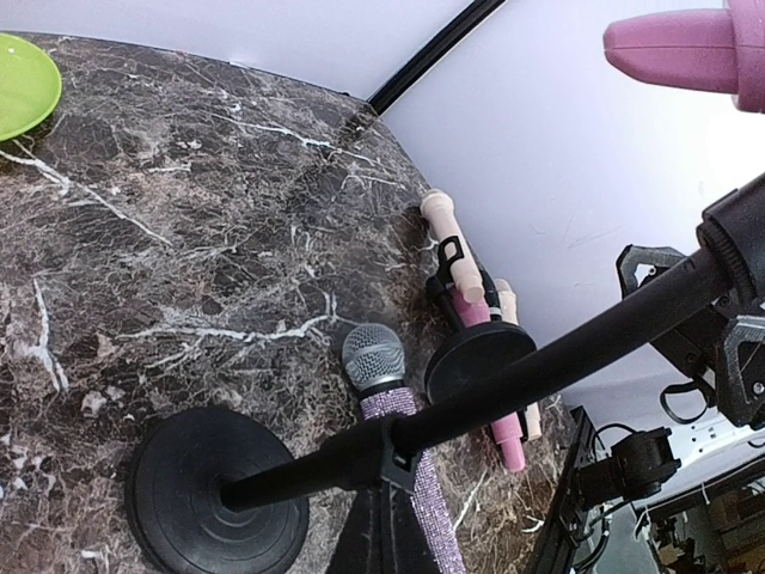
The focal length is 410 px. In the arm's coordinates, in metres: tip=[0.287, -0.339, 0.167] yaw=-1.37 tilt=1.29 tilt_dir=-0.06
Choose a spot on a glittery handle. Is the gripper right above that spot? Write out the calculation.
Glittery handle: at (428, 502)
Going straight down, the gripper lands at: (195, 540)
Gap right in the picture ≈ 0.152 m
Gap up in the picture ≈ 0.049 m
Picture right, in the arm's axes = (cos(yaw), sin(yaw)) = (cos(-1.37), sin(-1.37)) = (0.199, -0.980)
Picture up, in the arm's axes = (-sin(yaw), cos(yaw)) = (0.980, 0.199)
Move = gap right · picture right + gap up · picture up = 0.152 · (0.199, -0.980) + 0.049 · (0.980, 0.199) = (0.078, -0.139) m
Target = tip + move = (0.287, -0.339) + (0.078, -0.139) = (0.365, -0.478) m
Distance to move = √(0.078² + (-0.139)²) = 0.159 m
Lined up (within 0.02 m)? 0.159 ≥ 0.02, so no
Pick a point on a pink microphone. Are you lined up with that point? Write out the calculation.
Pink microphone: at (506, 429)
Going straight down, the gripper lands at: (195, 540)
Gap right in the picture ≈ 0.306 m
Gap up in the picture ≈ 0.153 m
Picture right, in the arm's axes = (cos(yaw), sin(yaw)) = (cos(-1.37), sin(-1.37)) = (0.199, -0.980)
Picture up, in the arm's axes = (-sin(yaw), cos(yaw)) = (0.980, 0.199)
Move = gap right · picture right + gap up · picture up = 0.306 · (0.199, -0.980) + 0.153 · (0.980, 0.199) = (0.211, -0.269) m
Target = tip + move = (0.287, -0.339) + (0.211, -0.269) = (0.498, -0.608) m
Distance to move = √(0.211² + (-0.269)²) = 0.342 m
Lined up (within 0.02 m)? 0.342 ≥ 0.02, so no
